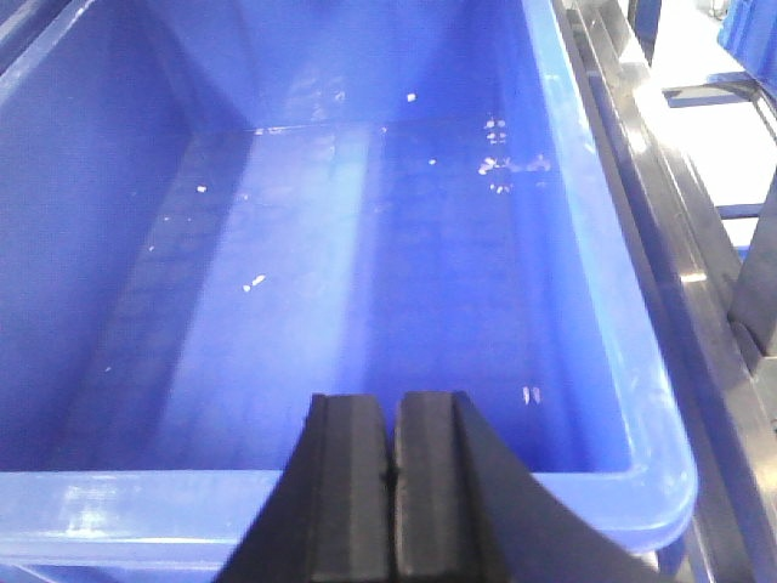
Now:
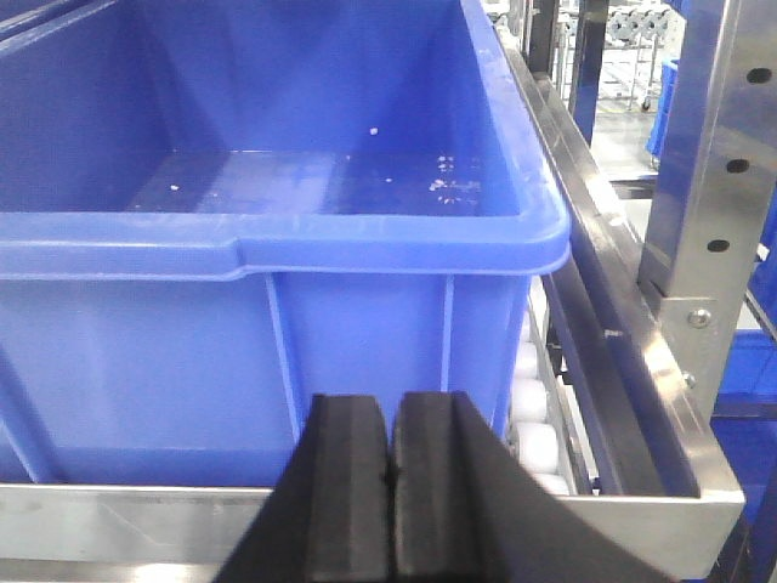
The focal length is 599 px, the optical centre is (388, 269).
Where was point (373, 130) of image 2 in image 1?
[410, 96]
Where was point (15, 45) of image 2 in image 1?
[3, 96]
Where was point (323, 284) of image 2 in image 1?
hidden
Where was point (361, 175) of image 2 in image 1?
[401, 156]
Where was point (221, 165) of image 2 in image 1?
[248, 153]
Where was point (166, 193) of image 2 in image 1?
[194, 198]
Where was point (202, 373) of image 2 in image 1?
hidden
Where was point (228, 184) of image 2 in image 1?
[258, 179]
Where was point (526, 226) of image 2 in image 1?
[641, 490]
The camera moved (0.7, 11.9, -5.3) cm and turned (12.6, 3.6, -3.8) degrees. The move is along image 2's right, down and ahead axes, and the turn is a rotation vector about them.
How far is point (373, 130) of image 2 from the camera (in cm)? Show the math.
Same point in image 1: (410, 96)
Lens distortion: small
Corrected for the turn = (410, 96) rotated by (-12.6, -3.6, 3.8) degrees = (379, 233)
Parallax in y = 233 - 130 = 103 px
Pixels from centre = 233 - 269 = -36 px
Depth = (focal length * move down - pixels from centre * move ahead) / parallax = (599 * 11.9 - (-36) * (-5.3)) / 103 = (7128.1 - 190.8) / 103 = 6937.3 / 103 = 67.4 cm
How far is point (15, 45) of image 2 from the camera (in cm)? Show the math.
Same point in image 1: (3, 96)
Lens distortion: small
Corrected for the turn = (3, 96) rotated by (-12.6, -3.6, 3.8) degrees = (-26, 202)
Parallax in y = 202 - 45 = 157 px
Pixels from centre = 202 - 269 = -67 px
Depth = (focal length * move down - pixels from centre * move ahead) / parallax = (599 * 11.9 - (-67) * (-5.3)) / 157 = (7128.1 - 355.1) / 157 = 6773 / 157 = 43.1 cm
